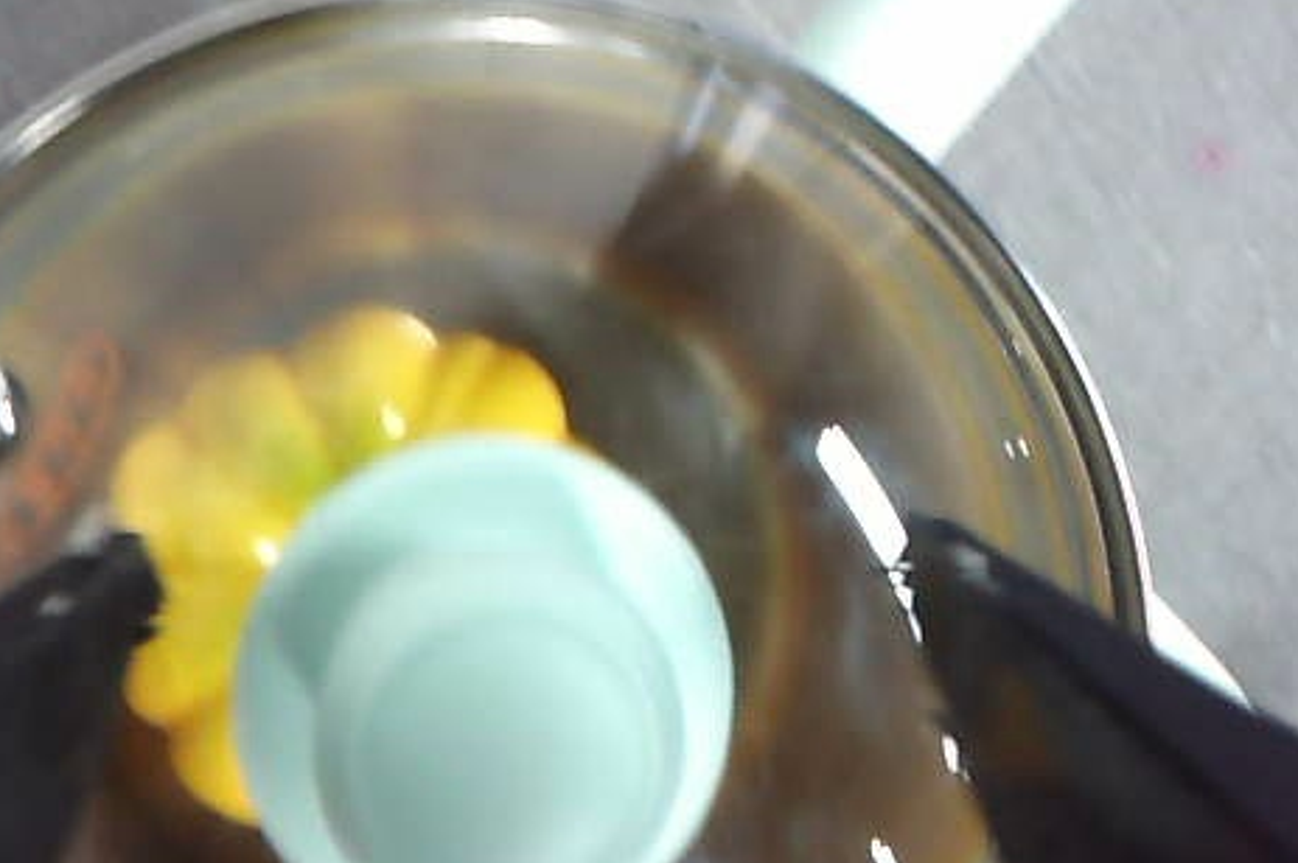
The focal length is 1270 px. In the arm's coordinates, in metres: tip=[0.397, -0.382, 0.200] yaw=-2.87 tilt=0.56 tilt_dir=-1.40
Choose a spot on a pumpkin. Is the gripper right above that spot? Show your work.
Pumpkin: at (287, 486)
Where the gripper would land: (538, 567)
Offset right in the image ≈ -0.029 m
Offset up in the image ≈ 0.009 m
Image right, in the arm's axes = (cos(yaw), sin(yaw)) = (cos(-2.87), sin(-2.87)) = (-0.963, -0.268)
Image up, in the arm's axes = (-sin(yaw), cos(yaw)) = (0.268, -0.963)
Move = offset right × image right + offset up × image up = -0.029 × (-0.963, -0.268) + 0.009 × (0.268, -0.963) = (0.030, -0.001) m
Target = tip + move = (0.397, -0.382) + (0.030, -0.001) = (0.427, -0.383) m
Distance to move = √(0.030² + (-0.001)²) = 0.030 m
Lined up (within 0.02 m)? 0.030 ≥ 0.02, so no
